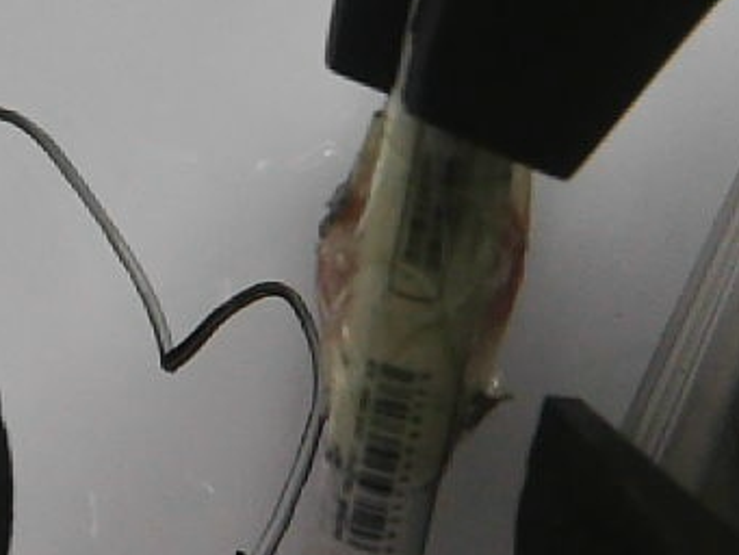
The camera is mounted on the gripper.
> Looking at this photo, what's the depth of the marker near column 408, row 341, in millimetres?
129 mm
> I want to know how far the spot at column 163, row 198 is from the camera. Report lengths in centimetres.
21.0 cm
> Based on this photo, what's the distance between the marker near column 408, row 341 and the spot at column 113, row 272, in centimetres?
9.0 cm
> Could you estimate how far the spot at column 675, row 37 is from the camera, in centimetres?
10.7 cm
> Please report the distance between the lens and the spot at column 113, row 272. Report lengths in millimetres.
200 mm
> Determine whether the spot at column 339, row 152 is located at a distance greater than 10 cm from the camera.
Yep
